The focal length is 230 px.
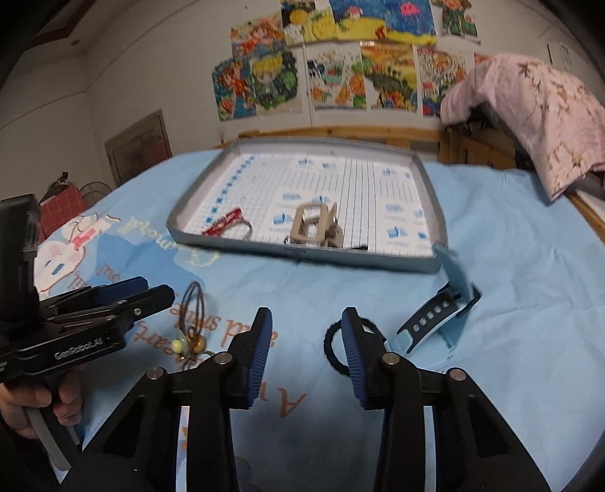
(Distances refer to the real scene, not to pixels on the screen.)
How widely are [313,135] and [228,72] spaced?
0.640 m

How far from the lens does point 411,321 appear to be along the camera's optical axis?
0.133 metres

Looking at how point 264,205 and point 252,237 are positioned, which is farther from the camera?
point 264,205

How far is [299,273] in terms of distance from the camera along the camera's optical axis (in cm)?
24.0

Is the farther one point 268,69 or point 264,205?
point 268,69

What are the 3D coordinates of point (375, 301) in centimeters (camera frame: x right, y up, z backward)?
(6.6, -4.2, -20.6)

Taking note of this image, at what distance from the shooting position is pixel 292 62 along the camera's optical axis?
0.870 metres

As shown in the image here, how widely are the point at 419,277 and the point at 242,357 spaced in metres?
0.208

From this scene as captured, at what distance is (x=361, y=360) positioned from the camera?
0.079 meters

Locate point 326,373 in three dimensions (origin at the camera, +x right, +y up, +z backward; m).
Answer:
(0.016, -0.086, -0.154)

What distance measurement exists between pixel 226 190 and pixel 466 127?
927 mm

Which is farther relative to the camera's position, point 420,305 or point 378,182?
point 378,182

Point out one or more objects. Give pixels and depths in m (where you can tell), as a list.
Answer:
- grey tray [431, 189]: 0.290 m
- red checked box [61, 208]
- red cord bracelet [223, 223]
- black hair tie [333, 346]
- light blue watch strap [439, 318]: 0.120 m

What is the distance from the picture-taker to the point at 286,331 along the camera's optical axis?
18.5cm

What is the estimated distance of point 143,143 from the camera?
4.418 ft

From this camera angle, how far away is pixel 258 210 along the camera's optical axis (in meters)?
0.317

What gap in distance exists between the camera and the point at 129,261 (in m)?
0.253

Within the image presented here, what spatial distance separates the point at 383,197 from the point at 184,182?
1.134 ft
